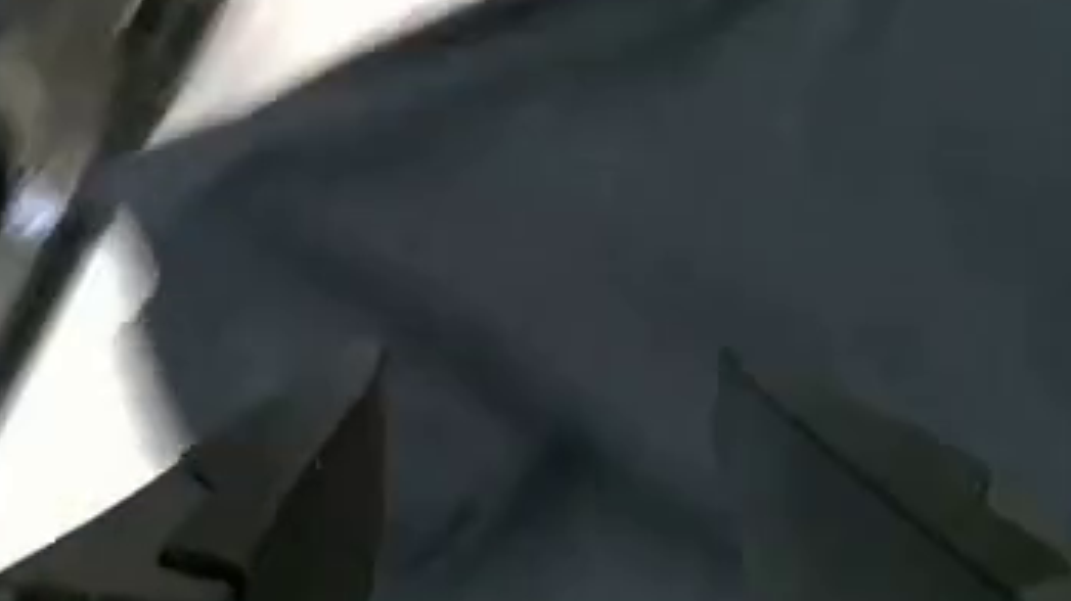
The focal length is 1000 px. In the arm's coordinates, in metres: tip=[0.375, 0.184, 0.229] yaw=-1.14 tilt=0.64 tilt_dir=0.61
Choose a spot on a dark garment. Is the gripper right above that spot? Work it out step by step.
Dark garment: at (934, 118)
Where the gripper would land: (576, 456)
Offset right in the picture ≈ 0.120 m
Offset up in the picture ≈ 0.108 m
Picture right, in the arm's axes = (cos(yaw), sin(yaw)) = (cos(-1.14), sin(-1.14)) = (0.418, -0.909)
Picture up, in the arm's axes = (-sin(yaw), cos(yaw)) = (0.909, 0.418)
Move = offset right × picture right + offset up × picture up = 0.120 × (0.418, -0.909) + 0.108 × (0.909, 0.418) = (0.148, -0.064) m
Target = tip + move = (0.375, 0.184) + (0.148, -0.064) = (0.523, 0.120) m
Distance to move = √(0.148² + (-0.064)²) = 0.161 m
Lined up (within 0.02 m)? 0.161 ≥ 0.02, so no
